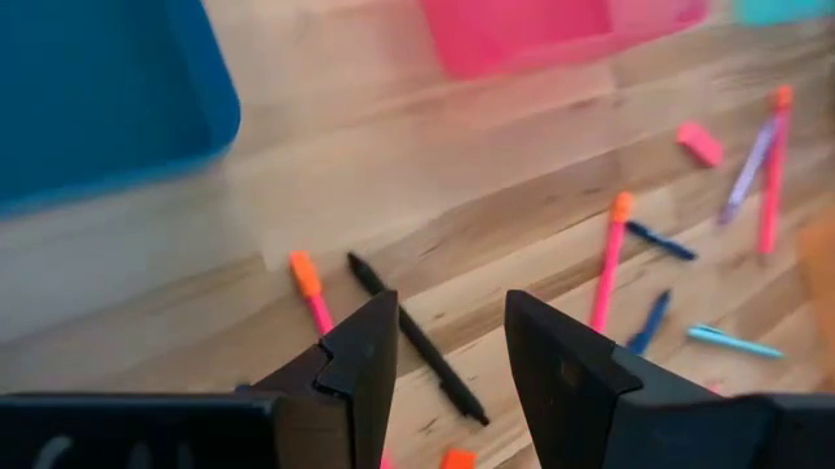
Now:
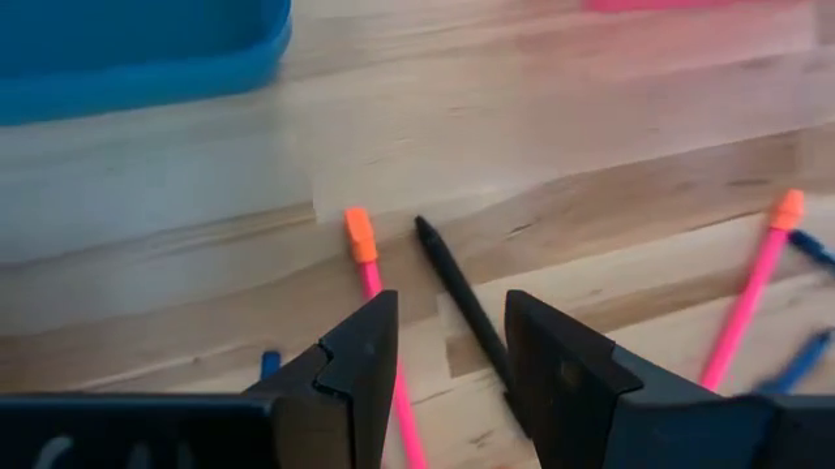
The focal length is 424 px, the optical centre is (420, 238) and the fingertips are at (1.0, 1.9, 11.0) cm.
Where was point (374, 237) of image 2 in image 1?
[316, 274]
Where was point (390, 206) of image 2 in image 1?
[326, 247]
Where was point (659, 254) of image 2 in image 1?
[540, 253]
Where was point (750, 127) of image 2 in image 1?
[582, 151]
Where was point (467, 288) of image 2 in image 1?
[397, 304]
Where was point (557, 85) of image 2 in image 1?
[443, 137]
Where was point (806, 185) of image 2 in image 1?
[631, 187]
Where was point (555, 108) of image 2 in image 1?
[444, 154]
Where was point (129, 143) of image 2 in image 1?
[100, 226]
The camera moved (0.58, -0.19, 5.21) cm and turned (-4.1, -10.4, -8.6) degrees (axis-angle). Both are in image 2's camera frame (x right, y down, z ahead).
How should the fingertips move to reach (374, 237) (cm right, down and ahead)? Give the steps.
Same point in image 1: (316, 274)
Lens distortion: small
Without the rotation = (316, 274) rotated by (4.1, 10.4, 8.6) degrees = (393, 233)
Shift in x = 393 - 374 = 19 px
Pixels from centre = 393 - 420 = -27 px
Depth = (focal length * move right - pixels from centre * move ahead) / shift = (424 * 0.58 - (-27) * 5.21) / 19 = (245.92 - (-140.67)) / 19 = 386.59 / 19 = 20.3 cm
Right of the camera = (x - centre x) * depth / focal length = (374 - 420) * 20.3 / 424 = -2.2 cm
Down from the camera = (y - centre y) * depth / focal length = (237 - 238) * 20.3 / 424 = 0.0 cm
From the fingertips = (right, down, depth) - fingertips = (-2.2, 0.0, 20.3) - (1.0, 1.9, 11.0) = (-3.2, -1.9, 9.3) cm
Between the fingers? no
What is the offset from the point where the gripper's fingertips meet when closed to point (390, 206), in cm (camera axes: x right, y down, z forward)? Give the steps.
Same point in image 1: (326, 247)
Lens distortion: small
Without the rotation = (326, 247) rotated by (4.1, 10.4, 8.6) degrees = (406, 209)
Shift in x = 406 - 390 = 16 px
Pixels from centre = 406 - 420 = -14 px
Depth = (focal length * move right - pixels from centre * move ahead) / shift = (424 * 0.58 - (-14) * 5.21) / 16 = (245.92 - (-72.94)) / 16 = 318.86 / 16 = 19.9 cm
Right of the camera = (x - centre x) * depth / focal length = (390 - 420) * 19.9 / 424 = -1.4 cm
Down from the camera = (y - centre y) * depth / focal length = (206 - 238) * 19.9 / 424 = -1.5 cm
From the fingertips = (right, down, depth) - fingertips = (-1.4, -1.5, 19.9) - (1.0, 1.9, 11.0) = (-2.4, -3.4, 8.9) cm
Between the fingers? no
